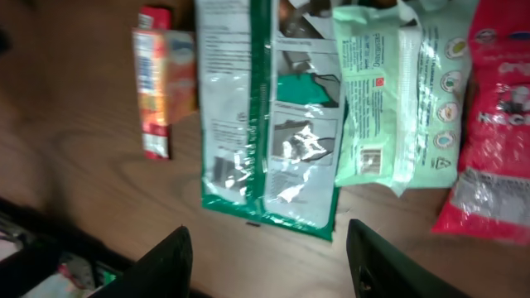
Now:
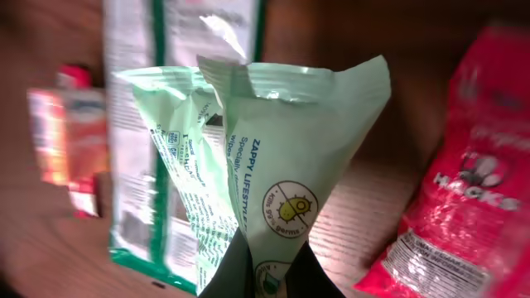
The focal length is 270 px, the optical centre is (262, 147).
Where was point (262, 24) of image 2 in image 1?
out of view
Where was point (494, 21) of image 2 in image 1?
out of view
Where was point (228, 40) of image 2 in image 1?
out of view
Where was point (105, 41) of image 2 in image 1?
out of view
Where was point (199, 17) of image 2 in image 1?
out of view
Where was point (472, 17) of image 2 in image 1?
out of view
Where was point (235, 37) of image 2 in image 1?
out of view
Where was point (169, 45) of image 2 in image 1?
out of view
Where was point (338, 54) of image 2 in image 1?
out of view
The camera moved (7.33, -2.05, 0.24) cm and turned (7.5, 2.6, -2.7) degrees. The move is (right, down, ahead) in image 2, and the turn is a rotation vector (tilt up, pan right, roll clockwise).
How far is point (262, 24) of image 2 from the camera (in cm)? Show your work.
In image 1: out of view, so can't triangulate
Depth ≈ 17.7 cm
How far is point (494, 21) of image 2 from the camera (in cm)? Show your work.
In image 1: out of view, so can't triangulate
Depth ≈ 13.5 cm
